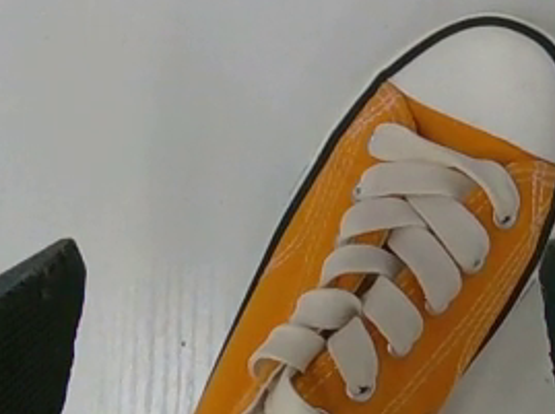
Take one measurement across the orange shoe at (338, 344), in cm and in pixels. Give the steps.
True size: about 7.1 cm
Edge pixels: (249, 292), (441, 405)
Apparent size = sqrt((441 - 249)^2 + (405 - 292)^2) = 223 px
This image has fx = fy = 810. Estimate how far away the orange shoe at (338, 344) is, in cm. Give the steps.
Distance from the camera = focal length * true size / apparent size = 810 * 7.1 / 223 = 25.8 cm
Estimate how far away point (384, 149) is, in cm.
25.8
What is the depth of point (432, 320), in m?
0.23
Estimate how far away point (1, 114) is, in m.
0.34
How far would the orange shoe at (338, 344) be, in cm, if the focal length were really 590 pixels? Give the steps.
Distance from the camera = focal length * true size / apparent size = 590 * 7.1 / 223 = 18.8 cm
